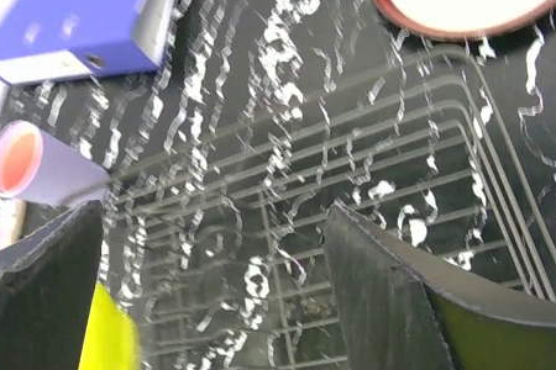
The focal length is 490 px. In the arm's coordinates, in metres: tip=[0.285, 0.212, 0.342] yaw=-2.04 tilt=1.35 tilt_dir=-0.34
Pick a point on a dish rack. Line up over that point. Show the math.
Dish rack: pixel (226, 292)
Going straight down, the gripper lands at: (414, 313)
Error right in the image ≈ -0.177 m
Error up in the image ≈ 0.033 m
Image right, in the arm's axes = (cos(yaw), sin(yaw)) = (cos(-2.04), sin(-2.04)) = (-0.452, -0.892)
Image up, in the arm's axes = (-sin(yaw), cos(yaw)) = (0.892, -0.452)
Move = error right × image right + error up × image up = -0.177 × (-0.452, -0.892) + 0.033 × (0.892, -0.452) = (0.109, 0.143) m
Goal = tip + move = (0.285, 0.212) + (0.109, 0.143) = (0.394, 0.355) m
Length of the move = √(0.109² + 0.143²) = 0.180 m
Lined up to begin with (within 0.02 m)? 0.180 ≥ 0.02, so no
